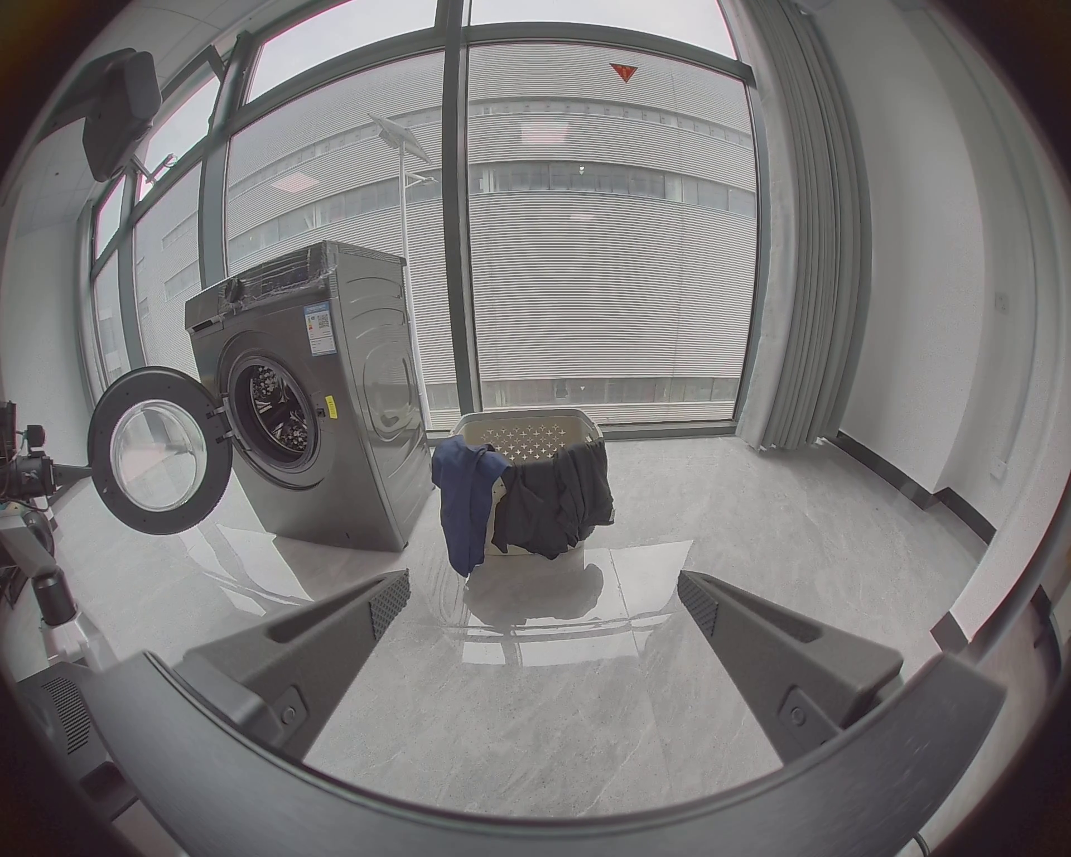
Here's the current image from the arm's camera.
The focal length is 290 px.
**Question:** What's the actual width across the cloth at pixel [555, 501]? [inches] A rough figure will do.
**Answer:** 11 in

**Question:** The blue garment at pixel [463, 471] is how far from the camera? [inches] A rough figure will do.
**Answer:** 24 in

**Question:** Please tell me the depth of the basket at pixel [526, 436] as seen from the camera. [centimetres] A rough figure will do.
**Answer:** 90 cm

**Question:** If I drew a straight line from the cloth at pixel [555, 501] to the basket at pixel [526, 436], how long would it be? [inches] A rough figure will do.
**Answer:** 11 in

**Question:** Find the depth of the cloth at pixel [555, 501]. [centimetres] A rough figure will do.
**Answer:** 66 cm

